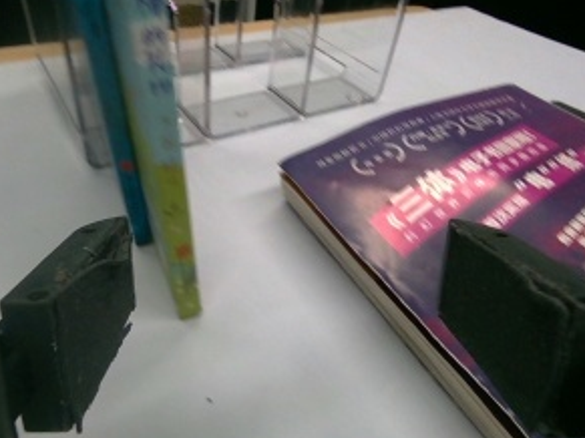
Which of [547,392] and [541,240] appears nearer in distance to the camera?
[547,392]

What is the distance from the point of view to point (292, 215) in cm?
27.5

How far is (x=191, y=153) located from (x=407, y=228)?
15.9 centimetres

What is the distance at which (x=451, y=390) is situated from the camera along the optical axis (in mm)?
199

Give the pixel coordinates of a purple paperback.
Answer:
(501, 167)

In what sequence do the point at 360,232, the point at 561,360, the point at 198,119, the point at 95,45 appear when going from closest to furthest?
the point at 561,360 < the point at 95,45 < the point at 360,232 < the point at 198,119

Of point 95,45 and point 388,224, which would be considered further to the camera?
point 388,224

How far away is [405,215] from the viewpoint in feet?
0.814

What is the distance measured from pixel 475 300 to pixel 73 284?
0.250 ft

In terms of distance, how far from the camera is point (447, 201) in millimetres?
260

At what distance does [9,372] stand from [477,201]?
0.253m

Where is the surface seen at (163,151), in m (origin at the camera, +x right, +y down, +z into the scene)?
(-0.044, -0.023, 0.145)

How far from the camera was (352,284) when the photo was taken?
0.243m

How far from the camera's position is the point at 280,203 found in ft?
0.927

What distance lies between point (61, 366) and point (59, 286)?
0.013 meters

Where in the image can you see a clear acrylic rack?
[300, 47]

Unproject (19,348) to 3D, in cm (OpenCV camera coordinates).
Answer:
(-4.3, 2.0, 6.4)

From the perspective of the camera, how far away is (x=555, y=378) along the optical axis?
0.240 ft

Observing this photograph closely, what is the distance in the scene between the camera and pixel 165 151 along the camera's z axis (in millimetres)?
145
